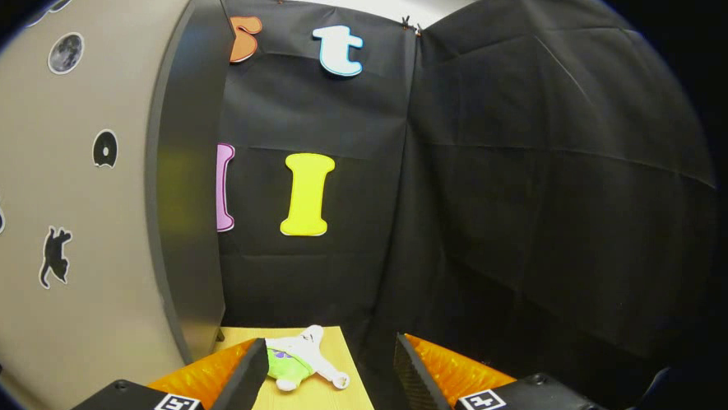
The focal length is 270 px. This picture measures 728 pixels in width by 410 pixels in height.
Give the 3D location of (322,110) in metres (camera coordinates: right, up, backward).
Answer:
(-0.131, 0.360, -0.827)

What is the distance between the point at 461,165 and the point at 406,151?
0.27m

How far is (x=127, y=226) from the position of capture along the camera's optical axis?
0.21 meters

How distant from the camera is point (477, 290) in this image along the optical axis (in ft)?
2.09

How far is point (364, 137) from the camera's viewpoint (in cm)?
90.0

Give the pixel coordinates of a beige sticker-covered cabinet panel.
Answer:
[71, 209]

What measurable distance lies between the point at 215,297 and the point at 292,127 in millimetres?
619

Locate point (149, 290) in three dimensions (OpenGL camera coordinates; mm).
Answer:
(-283, -125, -247)

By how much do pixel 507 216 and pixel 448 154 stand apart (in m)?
0.30

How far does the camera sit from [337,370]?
0.56 metres

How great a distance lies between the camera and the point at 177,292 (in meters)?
0.31

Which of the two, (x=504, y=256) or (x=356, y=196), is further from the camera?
(x=356, y=196)

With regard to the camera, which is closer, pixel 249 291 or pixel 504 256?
pixel 504 256

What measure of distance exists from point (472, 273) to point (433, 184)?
341 millimetres

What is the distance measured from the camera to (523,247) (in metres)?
0.53

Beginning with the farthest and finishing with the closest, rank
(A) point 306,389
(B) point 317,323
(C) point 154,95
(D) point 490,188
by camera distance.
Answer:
(B) point 317,323 > (D) point 490,188 > (A) point 306,389 > (C) point 154,95

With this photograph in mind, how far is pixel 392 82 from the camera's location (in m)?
0.91

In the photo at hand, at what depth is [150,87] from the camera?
0.22m
